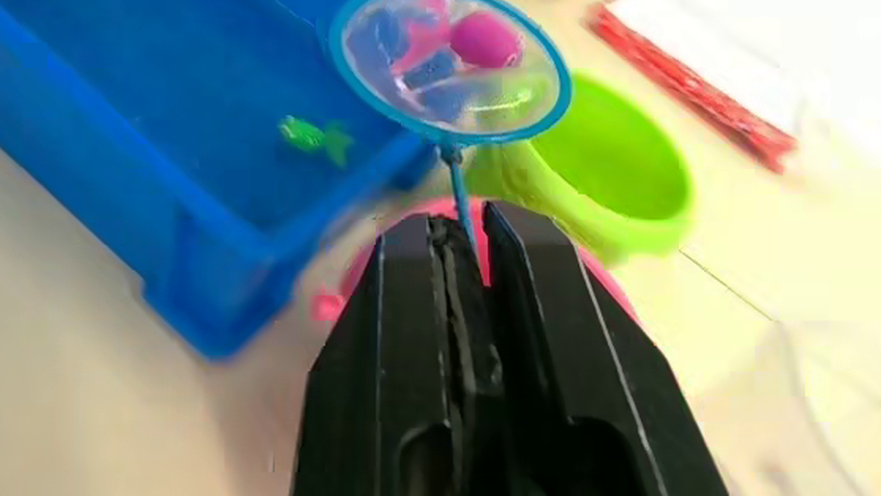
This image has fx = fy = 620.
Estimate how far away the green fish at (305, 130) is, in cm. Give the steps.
True span: about 3.4 cm
Edges: (282, 121), (346, 148)
Span in pixels = sqrt((346 - 282)^2 + (148 - 121)^2) = 69 px
Depth = focal length * true span / span in pixels = 620 * 3.4 / 69 = 30.6 cm
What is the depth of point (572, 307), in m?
0.065
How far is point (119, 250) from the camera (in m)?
0.238
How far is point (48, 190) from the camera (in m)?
0.248
